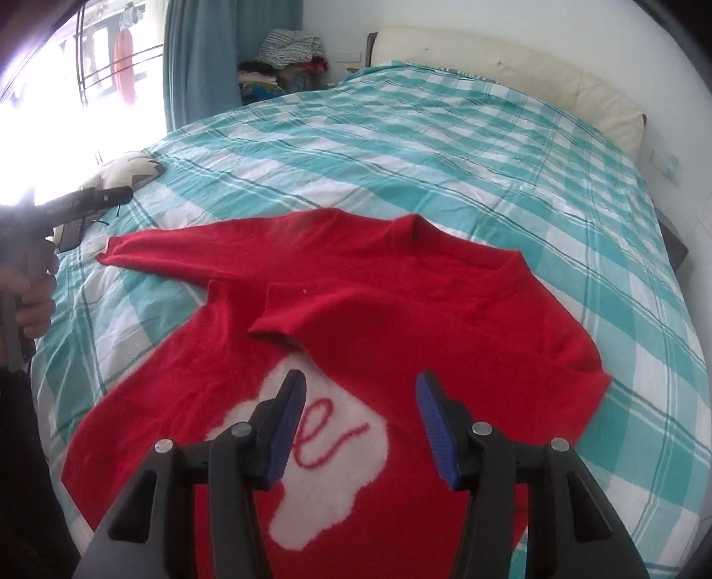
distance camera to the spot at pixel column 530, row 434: 165 mm
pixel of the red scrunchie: not in this picture
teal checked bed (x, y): column 445, row 147
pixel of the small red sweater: column 401, row 312
